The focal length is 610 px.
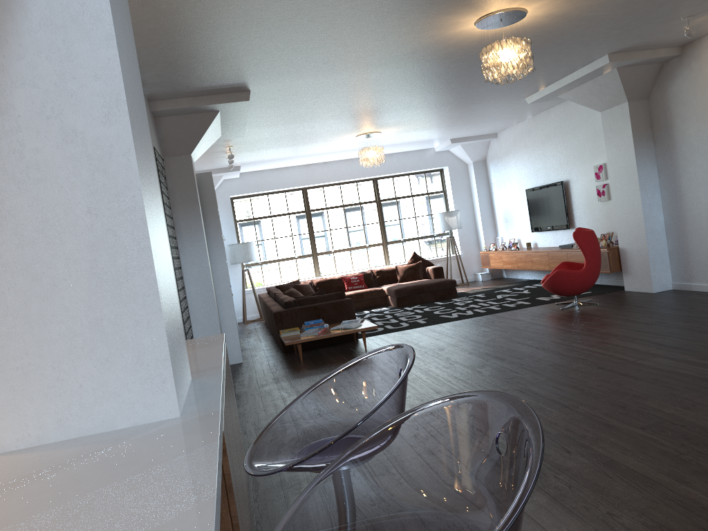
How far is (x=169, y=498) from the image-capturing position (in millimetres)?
1237

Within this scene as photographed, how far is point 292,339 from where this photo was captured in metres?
7.13

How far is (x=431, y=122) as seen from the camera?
32.8 feet

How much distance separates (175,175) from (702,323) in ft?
18.6

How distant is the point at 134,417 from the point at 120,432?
6 cm

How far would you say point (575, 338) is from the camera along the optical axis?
6.11 m

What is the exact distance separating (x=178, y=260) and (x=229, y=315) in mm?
1394

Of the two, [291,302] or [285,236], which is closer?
[291,302]

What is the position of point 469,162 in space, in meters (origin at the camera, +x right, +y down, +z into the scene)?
(2.49, -2.22, 13.19)

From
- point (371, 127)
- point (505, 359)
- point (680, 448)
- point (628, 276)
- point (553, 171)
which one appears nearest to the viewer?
point (680, 448)

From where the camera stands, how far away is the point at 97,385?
1847 mm

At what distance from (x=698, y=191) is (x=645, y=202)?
0.71m

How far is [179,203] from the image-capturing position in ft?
22.6

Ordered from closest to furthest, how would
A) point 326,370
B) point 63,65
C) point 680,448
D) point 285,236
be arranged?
point 63,65 < point 680,448 < point 326,370 < point 285,236

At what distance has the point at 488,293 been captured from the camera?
10780 millimetres

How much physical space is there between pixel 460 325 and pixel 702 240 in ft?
10.3

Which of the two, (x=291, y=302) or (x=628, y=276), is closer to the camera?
(x=291, y=302)

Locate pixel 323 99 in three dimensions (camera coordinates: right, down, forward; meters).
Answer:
(-0.36, -1.95, 7.22)

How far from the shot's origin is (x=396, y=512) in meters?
1.15

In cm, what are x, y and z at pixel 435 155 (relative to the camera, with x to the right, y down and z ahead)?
(177, -237, 1326)

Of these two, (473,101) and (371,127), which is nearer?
(473,101)

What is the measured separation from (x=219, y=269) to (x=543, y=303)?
14.8ft

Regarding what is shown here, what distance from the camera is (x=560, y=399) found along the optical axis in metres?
4.26
